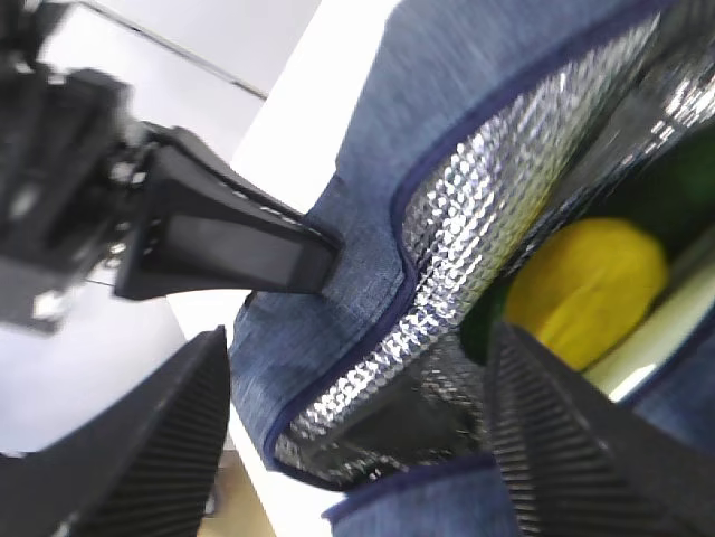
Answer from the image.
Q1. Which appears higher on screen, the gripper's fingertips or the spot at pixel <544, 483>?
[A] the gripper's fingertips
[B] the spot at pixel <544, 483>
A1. A

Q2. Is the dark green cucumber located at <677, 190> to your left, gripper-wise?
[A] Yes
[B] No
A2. B

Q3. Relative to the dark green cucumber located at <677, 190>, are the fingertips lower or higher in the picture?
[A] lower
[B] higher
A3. A

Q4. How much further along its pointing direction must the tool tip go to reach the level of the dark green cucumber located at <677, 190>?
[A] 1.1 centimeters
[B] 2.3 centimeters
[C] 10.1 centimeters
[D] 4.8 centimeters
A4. C

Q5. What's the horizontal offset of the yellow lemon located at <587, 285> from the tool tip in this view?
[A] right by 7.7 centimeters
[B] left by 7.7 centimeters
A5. A

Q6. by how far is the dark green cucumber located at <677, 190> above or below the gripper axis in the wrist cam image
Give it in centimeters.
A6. Up by 0.5 centimeters.

